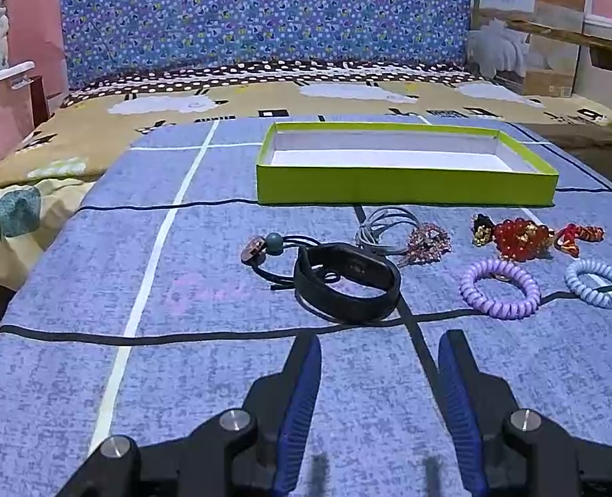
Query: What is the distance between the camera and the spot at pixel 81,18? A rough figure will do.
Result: around 1218 millimeters
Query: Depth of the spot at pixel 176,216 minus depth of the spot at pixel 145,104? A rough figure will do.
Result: around -698 millimeters
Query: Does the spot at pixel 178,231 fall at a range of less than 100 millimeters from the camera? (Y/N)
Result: N
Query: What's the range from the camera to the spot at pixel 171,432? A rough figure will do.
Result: around 160 millimeters
